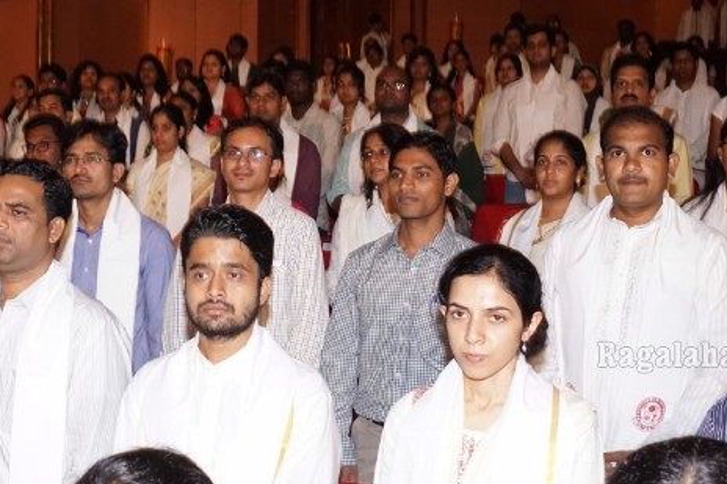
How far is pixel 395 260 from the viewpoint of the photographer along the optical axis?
4247 mm

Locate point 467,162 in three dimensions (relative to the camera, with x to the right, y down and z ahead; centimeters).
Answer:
(60, -46, 851)

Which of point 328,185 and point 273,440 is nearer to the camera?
point 273,440

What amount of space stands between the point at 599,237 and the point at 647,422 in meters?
0.55

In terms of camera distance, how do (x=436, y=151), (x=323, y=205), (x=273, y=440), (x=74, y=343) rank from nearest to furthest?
(x=273, y=440) → (x=74, y=343) → (x=436, y=151) → (x=323, y=205)

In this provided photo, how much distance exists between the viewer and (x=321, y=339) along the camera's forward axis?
4.71m

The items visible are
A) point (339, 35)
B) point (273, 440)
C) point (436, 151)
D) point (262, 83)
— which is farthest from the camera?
point (339, 35)

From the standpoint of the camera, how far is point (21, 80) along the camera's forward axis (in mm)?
11372

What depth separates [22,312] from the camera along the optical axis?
11.5 ft

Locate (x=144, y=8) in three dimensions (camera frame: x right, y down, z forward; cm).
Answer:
(-244, -261, 1592)

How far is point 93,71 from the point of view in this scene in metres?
10.7

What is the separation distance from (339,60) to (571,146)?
727 centimetres

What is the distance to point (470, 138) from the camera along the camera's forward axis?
31.4 feet

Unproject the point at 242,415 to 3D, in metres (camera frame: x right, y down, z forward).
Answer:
(-0.25, 0.36, 2.93)

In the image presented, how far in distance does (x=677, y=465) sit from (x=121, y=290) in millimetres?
3491

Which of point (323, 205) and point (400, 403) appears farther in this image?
point (323, 205)

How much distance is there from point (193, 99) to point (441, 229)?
5.61 metres

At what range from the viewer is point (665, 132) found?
4.21m

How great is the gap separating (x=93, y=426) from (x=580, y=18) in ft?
59.8

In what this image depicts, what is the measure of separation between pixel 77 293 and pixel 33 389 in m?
0.29

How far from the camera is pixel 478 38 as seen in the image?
1943cm

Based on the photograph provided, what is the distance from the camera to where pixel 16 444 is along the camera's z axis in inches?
133
